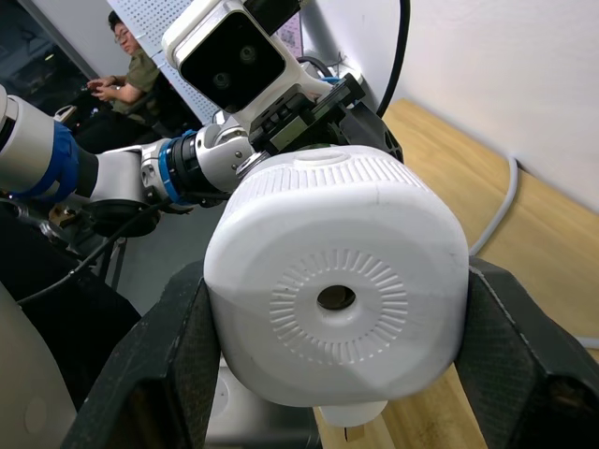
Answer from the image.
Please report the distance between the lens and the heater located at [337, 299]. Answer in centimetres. 8.6 cm.
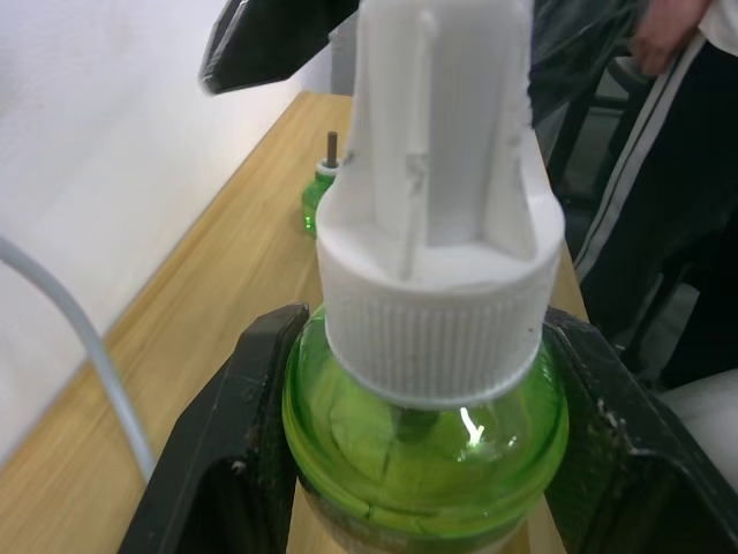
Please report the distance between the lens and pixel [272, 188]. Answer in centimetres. 38.9 cm.
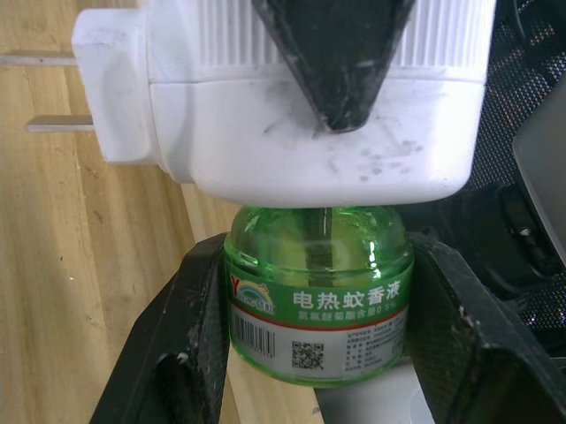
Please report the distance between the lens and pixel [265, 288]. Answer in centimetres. 6.5 cm.
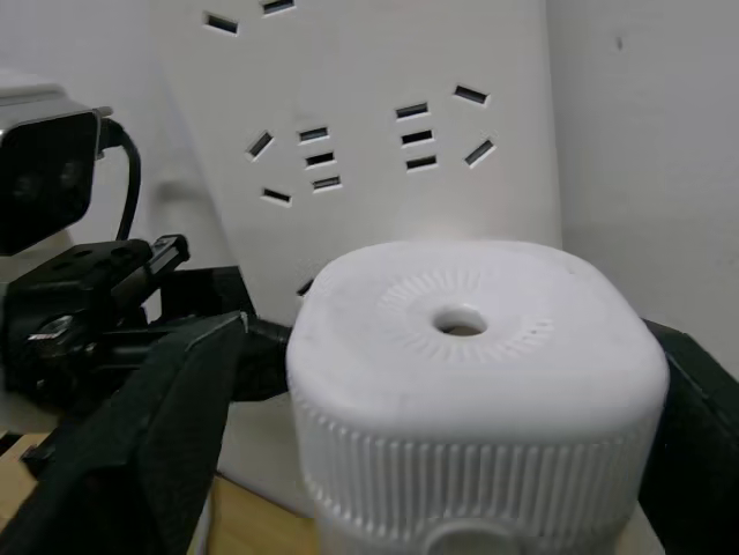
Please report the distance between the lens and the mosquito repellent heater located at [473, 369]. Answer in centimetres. 6.6 cm.
